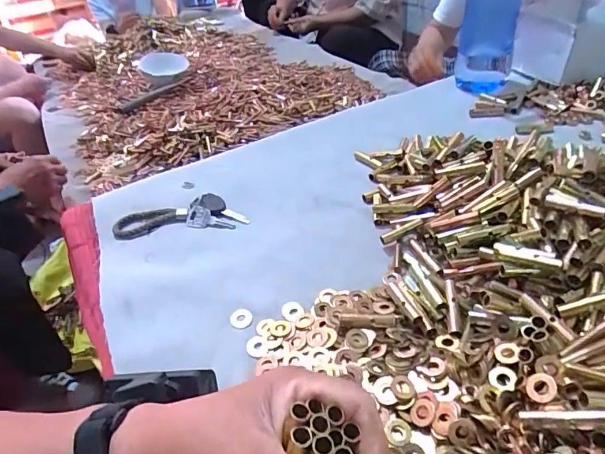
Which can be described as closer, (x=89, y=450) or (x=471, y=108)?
(x=89, y=450)

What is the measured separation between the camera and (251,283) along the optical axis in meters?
0.386

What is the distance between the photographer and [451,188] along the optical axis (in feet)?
1.334

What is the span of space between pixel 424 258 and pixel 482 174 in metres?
0.101

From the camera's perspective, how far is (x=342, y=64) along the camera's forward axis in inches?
54.13

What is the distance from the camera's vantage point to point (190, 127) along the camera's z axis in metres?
0.969

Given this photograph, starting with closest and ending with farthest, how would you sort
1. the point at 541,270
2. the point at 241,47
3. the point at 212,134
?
the point at 541,270 < the point at 212,134 < the point at 241,47

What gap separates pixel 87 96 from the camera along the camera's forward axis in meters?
1.428

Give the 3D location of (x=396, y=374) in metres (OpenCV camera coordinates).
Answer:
(0.064, 0.100, 0.290)

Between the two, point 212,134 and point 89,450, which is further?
point 212,134

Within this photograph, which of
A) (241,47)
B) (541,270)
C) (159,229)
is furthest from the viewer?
(241,47)

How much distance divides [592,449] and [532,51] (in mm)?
622

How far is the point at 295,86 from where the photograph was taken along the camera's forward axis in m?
1.219

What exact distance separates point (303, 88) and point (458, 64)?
60.9cm

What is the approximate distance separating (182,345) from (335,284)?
135mm

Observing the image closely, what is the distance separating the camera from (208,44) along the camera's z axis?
1.585 meters

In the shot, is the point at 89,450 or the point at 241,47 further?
the point at 241,47

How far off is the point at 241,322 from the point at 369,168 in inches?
9.77

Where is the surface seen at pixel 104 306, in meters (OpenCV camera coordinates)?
(-0.168, 0.068, 0.367)

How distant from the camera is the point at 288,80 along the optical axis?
1225mm

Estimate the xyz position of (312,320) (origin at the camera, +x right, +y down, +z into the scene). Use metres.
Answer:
(0.008, 0.075, 0.342)

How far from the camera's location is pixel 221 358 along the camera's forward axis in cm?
32.8

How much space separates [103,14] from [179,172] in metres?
1.849
